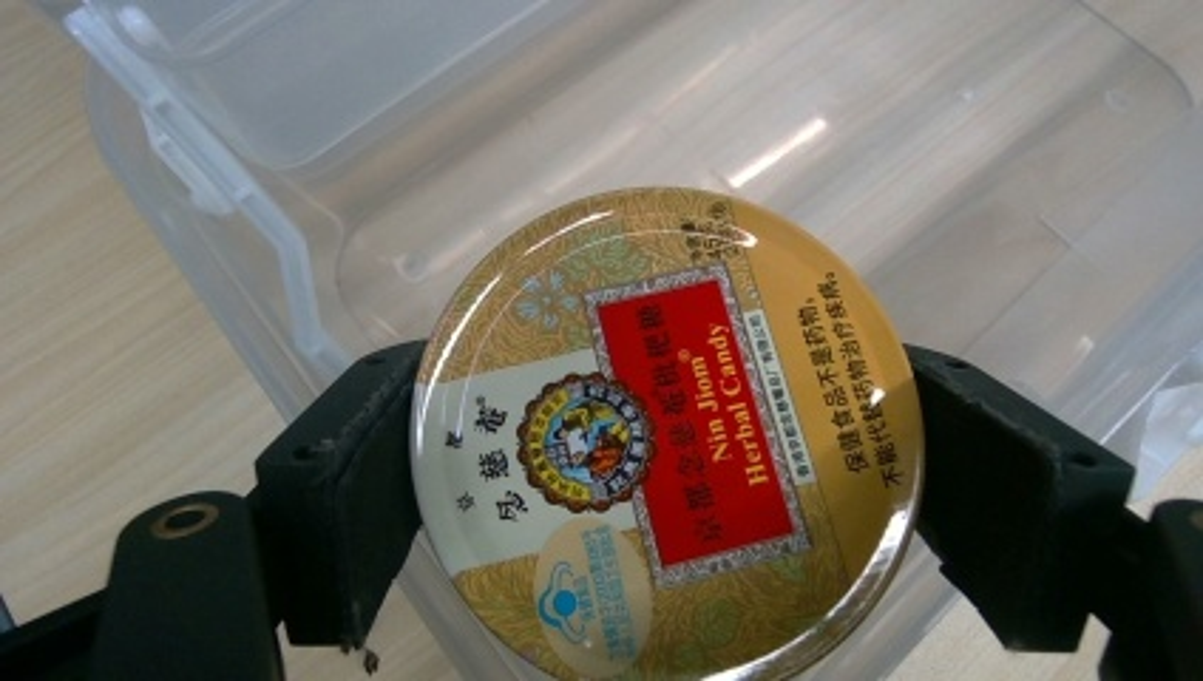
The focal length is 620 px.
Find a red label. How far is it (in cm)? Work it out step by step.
Location: (713, 486)
Opposite edges: (663, 292), (728, 548)
Size in pixels = √((728 - 663)² + (548 - 292)²) = 264 px
Physical size ≈ 3.4 cm
Depth = focal length · physical size / size in pixels = 620 · 3.4 / 264 = 8.0 cm
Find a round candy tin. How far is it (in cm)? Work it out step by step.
Location: (671, 429)
Opposite edges: (415, 434), (920, 434)
Size in pixels = 920 - 415 = 505 px
Physical size ≈ 6.6 cm
Depth = focal length · physical size / size in pixels = 620 · 6.6 / 505 = 8.1 cm
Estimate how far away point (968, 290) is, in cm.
21.9
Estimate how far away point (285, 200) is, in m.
0.230
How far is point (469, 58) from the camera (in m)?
0.246
